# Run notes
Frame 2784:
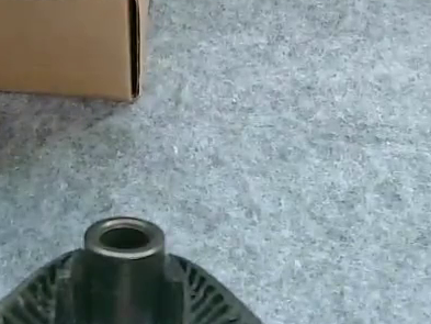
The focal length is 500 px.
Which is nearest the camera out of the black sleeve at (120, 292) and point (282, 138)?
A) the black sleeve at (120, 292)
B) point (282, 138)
A)
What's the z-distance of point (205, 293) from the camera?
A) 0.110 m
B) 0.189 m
A)
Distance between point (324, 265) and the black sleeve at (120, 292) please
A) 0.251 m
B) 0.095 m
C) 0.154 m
B)
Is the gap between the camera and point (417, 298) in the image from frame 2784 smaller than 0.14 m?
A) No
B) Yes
A)
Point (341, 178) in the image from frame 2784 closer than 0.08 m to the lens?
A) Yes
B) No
B)
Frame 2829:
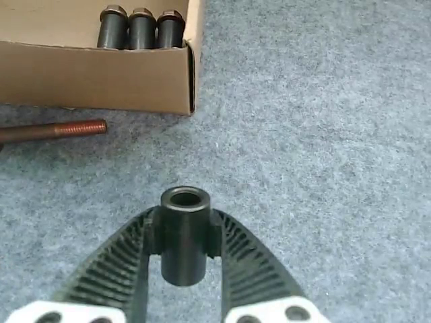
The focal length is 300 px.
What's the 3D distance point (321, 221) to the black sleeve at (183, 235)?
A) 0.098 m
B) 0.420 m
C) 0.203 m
A)
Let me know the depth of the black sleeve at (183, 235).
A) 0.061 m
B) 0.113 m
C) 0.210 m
B)
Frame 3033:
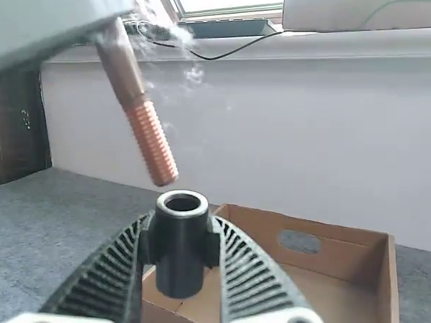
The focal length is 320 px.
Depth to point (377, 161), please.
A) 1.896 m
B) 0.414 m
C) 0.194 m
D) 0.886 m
B)
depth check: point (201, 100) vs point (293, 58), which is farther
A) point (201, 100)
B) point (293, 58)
A)
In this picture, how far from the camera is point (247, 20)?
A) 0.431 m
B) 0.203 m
A)
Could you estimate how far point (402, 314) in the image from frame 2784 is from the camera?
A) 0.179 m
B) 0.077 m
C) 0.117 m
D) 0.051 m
A)
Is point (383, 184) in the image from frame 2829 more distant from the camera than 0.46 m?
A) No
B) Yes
A)
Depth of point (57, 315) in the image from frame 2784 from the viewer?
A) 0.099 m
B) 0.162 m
A)
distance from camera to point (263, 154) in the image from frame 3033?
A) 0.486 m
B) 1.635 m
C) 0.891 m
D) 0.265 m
A)
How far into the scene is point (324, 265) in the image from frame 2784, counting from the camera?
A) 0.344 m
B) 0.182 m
B)
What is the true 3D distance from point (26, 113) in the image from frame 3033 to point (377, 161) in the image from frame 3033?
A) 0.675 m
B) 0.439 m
A)
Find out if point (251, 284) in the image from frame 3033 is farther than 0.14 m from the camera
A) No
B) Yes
A)
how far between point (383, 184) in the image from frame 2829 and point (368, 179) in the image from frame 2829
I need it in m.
0.009 m
